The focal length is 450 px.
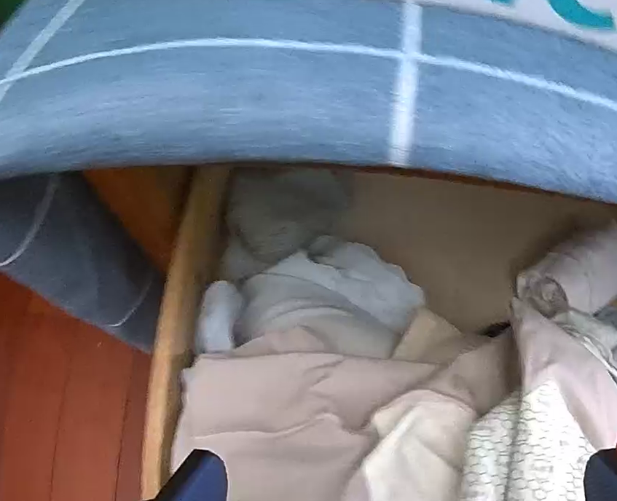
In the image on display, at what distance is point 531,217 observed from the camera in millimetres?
326

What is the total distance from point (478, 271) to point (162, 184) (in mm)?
225

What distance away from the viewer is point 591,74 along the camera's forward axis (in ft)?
0.291

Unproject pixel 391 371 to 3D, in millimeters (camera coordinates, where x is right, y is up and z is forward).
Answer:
(43, -63, 226)

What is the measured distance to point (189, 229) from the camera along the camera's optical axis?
27.7cm

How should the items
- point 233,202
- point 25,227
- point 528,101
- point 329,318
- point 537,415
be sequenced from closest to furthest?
point 528,101, point 537,415, point 25,227, point 329,318, point 233,202

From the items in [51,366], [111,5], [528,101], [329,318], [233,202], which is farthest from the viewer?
[51,366]

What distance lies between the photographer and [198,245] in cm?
28.6

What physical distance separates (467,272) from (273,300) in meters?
0.144

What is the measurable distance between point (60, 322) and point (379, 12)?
0.672 meters

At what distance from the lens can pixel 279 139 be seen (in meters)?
0.087

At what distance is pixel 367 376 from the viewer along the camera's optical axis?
0.733 ft

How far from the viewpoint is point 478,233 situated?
1.058 ft

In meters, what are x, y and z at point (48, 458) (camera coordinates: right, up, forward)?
(-0.396, -0.271, 0.519)

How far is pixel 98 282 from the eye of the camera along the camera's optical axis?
265 millimetres

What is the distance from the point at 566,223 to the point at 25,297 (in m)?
0.767

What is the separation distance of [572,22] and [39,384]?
72.4 cm

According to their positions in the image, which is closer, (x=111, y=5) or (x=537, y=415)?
(x=111, y=5)

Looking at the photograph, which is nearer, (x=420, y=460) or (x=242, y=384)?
(x=420, y=460)

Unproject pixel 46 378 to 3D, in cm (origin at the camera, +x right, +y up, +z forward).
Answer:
(-40.8, -16.9, 57.5)

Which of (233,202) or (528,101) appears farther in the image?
(233,202)

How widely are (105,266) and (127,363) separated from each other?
35.8cm

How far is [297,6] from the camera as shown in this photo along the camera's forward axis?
10.5 cm
